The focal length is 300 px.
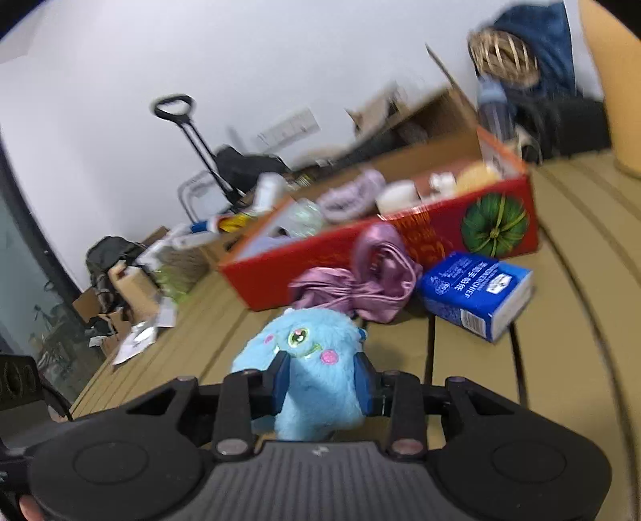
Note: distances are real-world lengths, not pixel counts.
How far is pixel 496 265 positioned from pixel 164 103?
998 millimetres

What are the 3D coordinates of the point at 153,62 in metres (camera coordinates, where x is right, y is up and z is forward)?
(-0.722, 0.974, 0.844)

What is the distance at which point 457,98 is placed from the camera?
44.7 centimetres

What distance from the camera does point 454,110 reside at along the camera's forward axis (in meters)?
0.45

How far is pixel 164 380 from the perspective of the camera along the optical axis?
1.091ft

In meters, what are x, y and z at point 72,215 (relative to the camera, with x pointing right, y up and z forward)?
(-1.551, 0.463, 1.326)

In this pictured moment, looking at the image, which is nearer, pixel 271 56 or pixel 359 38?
pixel 359 38

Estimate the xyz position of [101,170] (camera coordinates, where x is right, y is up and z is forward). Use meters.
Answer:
(-1.257, 0.683, 1.261)

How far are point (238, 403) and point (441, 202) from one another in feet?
0.64

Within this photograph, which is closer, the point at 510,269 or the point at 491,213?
the point at 510,269

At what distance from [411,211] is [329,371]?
0.465ft

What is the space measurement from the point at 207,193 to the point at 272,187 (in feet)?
2.85

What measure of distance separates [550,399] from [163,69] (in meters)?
1.46

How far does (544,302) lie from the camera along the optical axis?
0.16 meters

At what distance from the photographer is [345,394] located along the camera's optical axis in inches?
5.00

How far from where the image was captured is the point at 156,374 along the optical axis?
1.163 feet

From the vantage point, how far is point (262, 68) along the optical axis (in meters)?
0.82

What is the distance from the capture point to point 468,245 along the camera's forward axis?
21.7cm

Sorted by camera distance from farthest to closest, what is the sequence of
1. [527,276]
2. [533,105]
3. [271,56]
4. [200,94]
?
[200,94] → [271,56] → [533,105] → [527,276]

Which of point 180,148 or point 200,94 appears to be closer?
point 200,94

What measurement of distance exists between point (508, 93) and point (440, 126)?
176 mm

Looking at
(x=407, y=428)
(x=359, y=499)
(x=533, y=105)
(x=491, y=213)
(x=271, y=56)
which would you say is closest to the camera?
(x=359, y=499)

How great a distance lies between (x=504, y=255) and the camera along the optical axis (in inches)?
8.35
